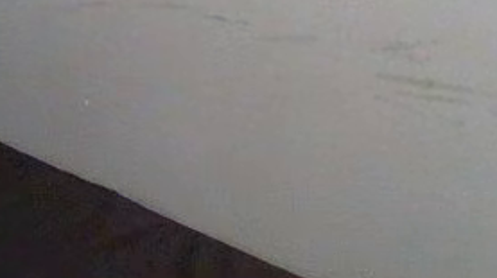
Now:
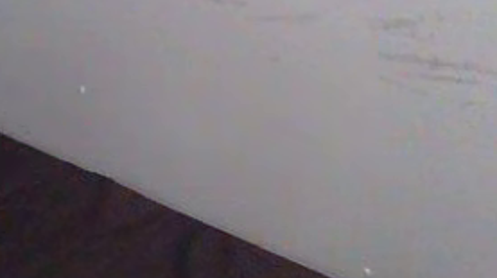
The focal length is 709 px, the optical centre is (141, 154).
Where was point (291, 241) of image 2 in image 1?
[288, 252]
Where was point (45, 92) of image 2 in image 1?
[49, 104]
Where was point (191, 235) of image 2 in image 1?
[191, 245]
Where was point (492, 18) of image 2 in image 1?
[484, 43]
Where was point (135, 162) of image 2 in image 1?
[137, 174]
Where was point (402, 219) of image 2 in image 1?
[396, 232]
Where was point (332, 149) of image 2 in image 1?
[330, 164]
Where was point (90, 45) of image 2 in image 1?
[96, 60]
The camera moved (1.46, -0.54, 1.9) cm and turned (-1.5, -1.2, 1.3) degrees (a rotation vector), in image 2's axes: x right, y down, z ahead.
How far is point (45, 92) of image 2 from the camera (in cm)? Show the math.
Match in image 1: (49, 104)
Lens distortion: small
Without the rotation = (49, 104) rotated by (1.5, 1.2, -1.3) degrees = (63, 87)
Shift in x = 63 - 45 = 18 px
Pixels from centre = 63 - 141 = -78 px
Depth = (focal length * move right - pixels from centre * move ahead) / shift = (709 * 1.46 - (-78) * 1.9) / 18 = (1035.14 - (-148.2)) / 18 = 1183.34 / 18 = 65.7 cm
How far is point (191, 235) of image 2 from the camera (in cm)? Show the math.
Match in image 1: (191, 245)
Lens distortion: small
Without the rotation = (191, 245) rotated by (1.5, 1.2, -1.3) degrees = (208, 225)
Shift in x = 208 - 191 = 17 px
Pixels from centre = 208 - 141 = 67 px
Depth = (focal length * move right - pixels from centre * move ahead) / shift = (709 * 1.46 - 67 * 1.9) / 17 = (1035.14 - 127.3) / 17 = 907.84 / 17 = 53.4 cm
